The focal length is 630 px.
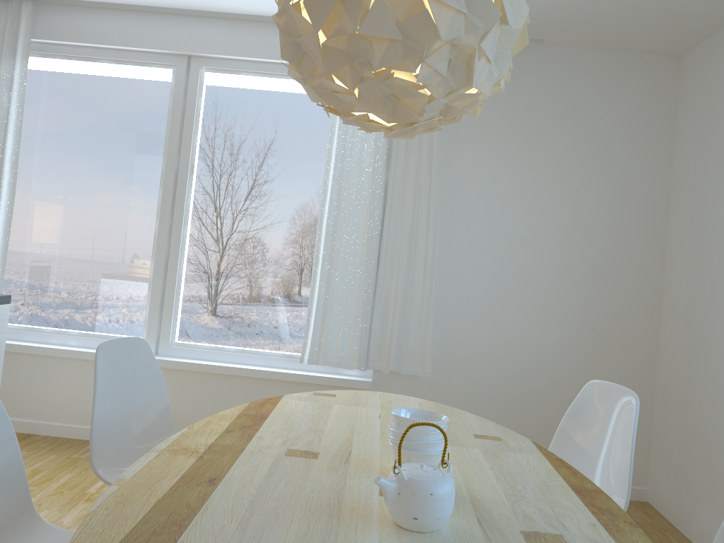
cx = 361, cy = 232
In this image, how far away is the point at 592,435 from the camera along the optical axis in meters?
2.36

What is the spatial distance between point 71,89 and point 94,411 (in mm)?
2692

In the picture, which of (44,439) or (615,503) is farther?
(44,439)

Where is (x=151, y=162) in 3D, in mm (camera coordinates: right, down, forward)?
(-1352, -444, 4022)

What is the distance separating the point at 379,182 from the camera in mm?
3778

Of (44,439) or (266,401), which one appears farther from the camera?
(44,439)

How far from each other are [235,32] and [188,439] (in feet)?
9.50

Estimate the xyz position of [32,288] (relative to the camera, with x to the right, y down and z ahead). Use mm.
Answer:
(-2108, 364, 4008)

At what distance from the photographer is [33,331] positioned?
157 inches

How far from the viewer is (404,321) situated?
375cm

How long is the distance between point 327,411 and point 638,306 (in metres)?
2.41

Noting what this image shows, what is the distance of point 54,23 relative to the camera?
13.1ft

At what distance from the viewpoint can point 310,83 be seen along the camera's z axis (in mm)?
1498

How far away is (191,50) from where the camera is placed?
395cm

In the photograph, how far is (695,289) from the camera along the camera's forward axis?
11.2 ft

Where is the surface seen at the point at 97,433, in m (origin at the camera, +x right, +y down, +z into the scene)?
(-0.88, 0.67, 2.09)

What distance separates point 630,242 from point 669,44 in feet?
3.90

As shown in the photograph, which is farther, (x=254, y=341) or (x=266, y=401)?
(x=254, y=341)

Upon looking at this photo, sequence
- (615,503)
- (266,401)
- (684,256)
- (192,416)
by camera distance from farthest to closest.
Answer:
1. (192,416)
2. (684,256)
3. (266,401)
4. (615,503)

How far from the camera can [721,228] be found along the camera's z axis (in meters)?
3.20

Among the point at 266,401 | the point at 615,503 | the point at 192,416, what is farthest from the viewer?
the point at 192,416

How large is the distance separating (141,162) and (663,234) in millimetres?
3290

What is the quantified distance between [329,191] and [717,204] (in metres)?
2.13
